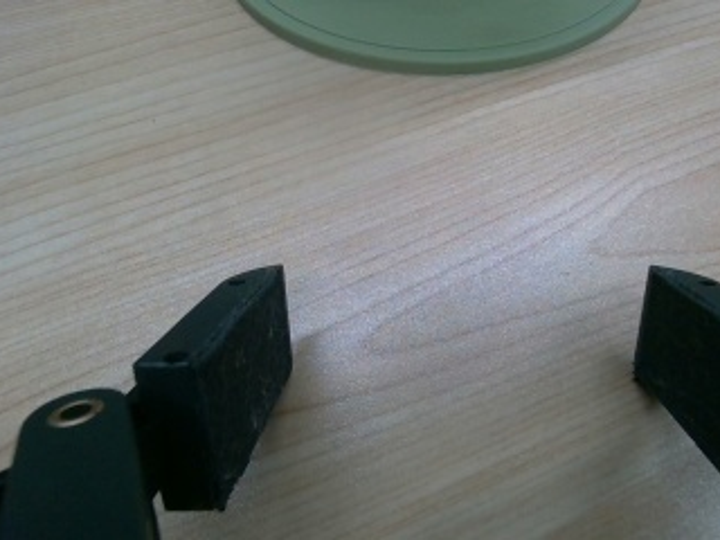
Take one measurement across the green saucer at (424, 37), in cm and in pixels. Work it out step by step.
True span ~ 10.0 cm
Opposite edges: (284, 37), (599, 37)
Span in the image = 599 - 284 = 315 px
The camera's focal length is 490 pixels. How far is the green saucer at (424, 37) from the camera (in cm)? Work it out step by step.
Depth = focal length * true span / span in the image = 490 * 10.0 / 315 = 15.6 cm
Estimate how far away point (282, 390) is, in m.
0.102
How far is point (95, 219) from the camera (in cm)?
12.3
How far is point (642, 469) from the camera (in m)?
0.095
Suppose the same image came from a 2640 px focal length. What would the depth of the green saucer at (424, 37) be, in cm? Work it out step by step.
Depth = focal length * true span / span in the image = 2640 * 10.0 / 315 = 83.8 cm
